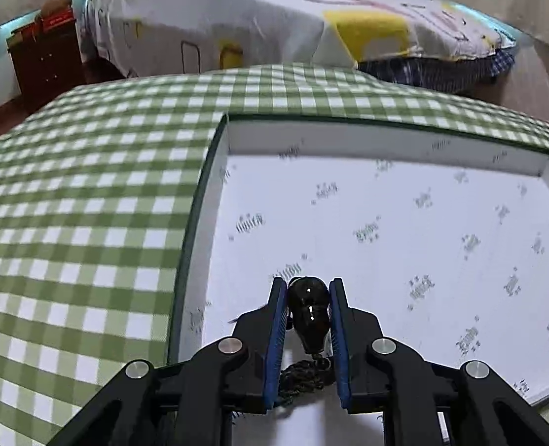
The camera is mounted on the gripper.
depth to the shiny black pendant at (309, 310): 11 centimeters
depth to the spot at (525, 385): 11 centimeters
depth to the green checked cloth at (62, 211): 19 centimeters
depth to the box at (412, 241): 18 centimeters
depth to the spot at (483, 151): 22 centimeters
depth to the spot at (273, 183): 21 centimeters
